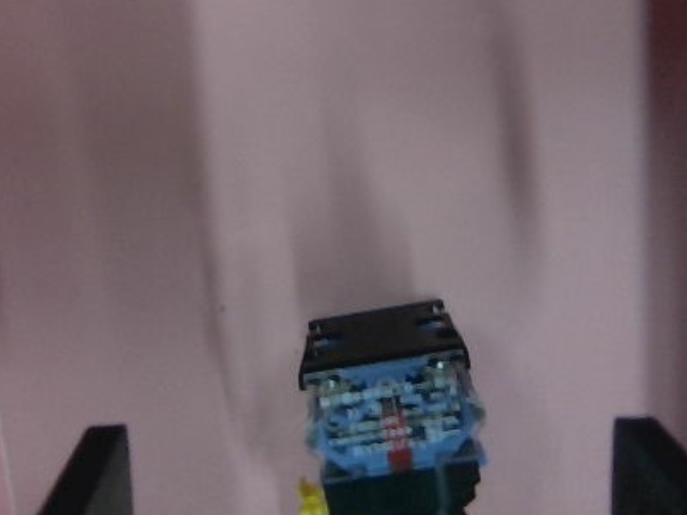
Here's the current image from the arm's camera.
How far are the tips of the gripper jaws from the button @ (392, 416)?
0.007 meters.
